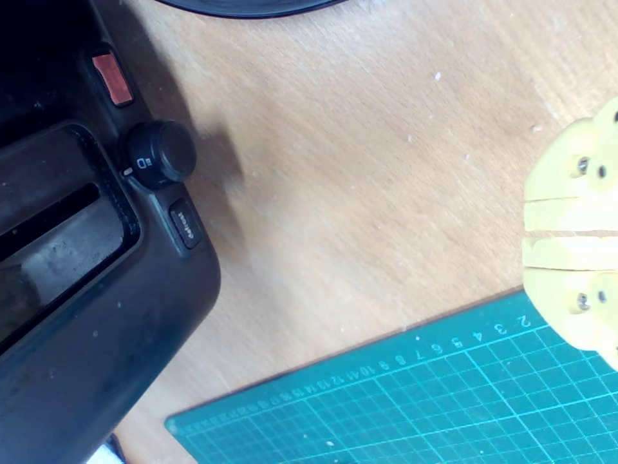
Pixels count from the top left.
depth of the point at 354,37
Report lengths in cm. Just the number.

26.1

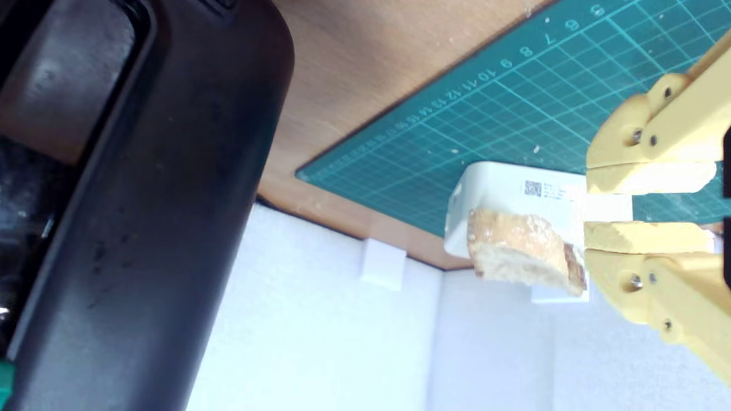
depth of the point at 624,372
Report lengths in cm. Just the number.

47.6

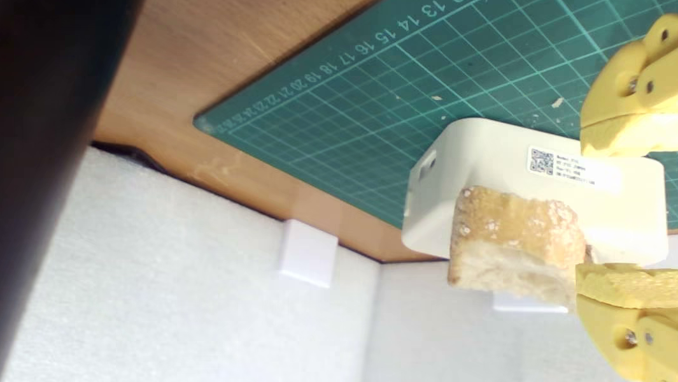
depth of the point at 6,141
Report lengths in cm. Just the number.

8.7

